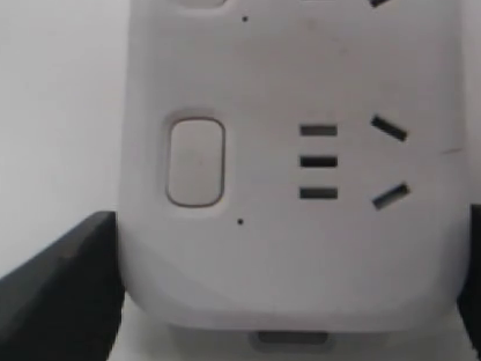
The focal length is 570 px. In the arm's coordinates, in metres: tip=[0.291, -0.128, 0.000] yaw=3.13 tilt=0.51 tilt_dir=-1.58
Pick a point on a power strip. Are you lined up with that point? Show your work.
Power strip: at (288, 78)
Where the gripper would land: (293, 273)
Offset right in the picture ≈ 0.000 m
Offset up in the picture ≈ 0.040 m
Picture right, in the arm's axes = (cos(yaw), sin(yaw)) = (cos(3.13), sin(3.13)) = (-1.000, 0.012)
Picture up, in the arm's axes = (-sin(yaw), cos(yaw)) = (-0.012, -1.000)
Move = offset right × picture right + offset up × picture up = 0.000 × (-1.000, 0.012) + 0.040 × (-0.012, -1.000) = (0.000, -0.040) m
Target = tip + move = (0.291, -0.128) + (0.000, -0.040) = (0.291, -0.168) m
Length of the move = √(0.000² + (-0.040)²) = 0.040 m
Lined up (within 0.02 m)? 0.040 ≥ 0.02, so no
